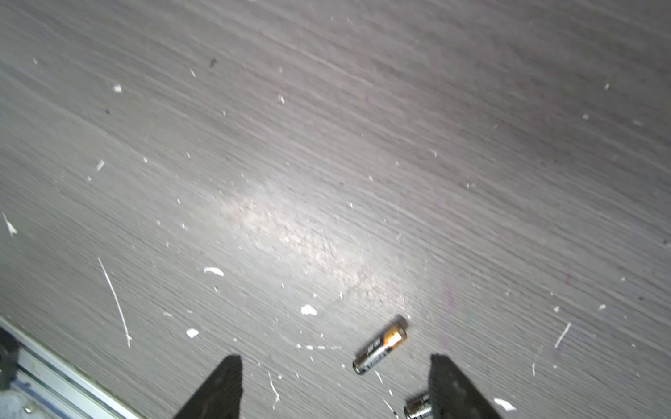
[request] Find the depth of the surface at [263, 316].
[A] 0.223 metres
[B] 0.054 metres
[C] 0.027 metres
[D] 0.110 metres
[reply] [A] 0.223 metres
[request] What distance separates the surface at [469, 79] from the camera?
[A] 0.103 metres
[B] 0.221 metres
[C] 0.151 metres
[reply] [C] 0.151 metres
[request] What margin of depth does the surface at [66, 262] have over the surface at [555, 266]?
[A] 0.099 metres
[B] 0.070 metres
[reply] [A] 0.099 metres
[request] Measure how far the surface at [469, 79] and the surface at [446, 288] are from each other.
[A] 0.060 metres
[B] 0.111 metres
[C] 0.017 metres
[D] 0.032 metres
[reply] [B] 0.111 metres
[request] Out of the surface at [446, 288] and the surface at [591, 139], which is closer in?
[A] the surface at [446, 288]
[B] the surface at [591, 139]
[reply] [B] the surface at [591, 139]
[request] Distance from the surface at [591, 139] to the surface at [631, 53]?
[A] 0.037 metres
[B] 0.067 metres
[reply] [A] 0.037 metres
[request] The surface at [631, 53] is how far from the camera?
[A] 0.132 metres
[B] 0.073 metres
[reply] [A] 0.132 metres
